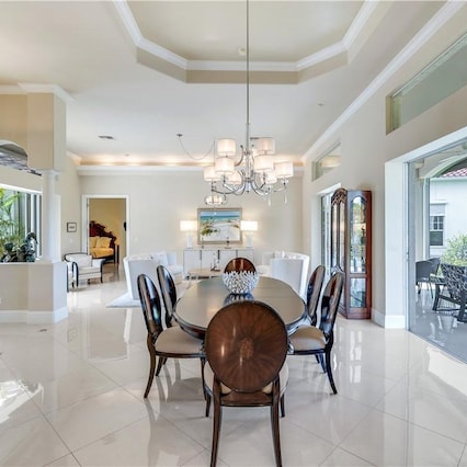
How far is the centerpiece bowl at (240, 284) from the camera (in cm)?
279.7
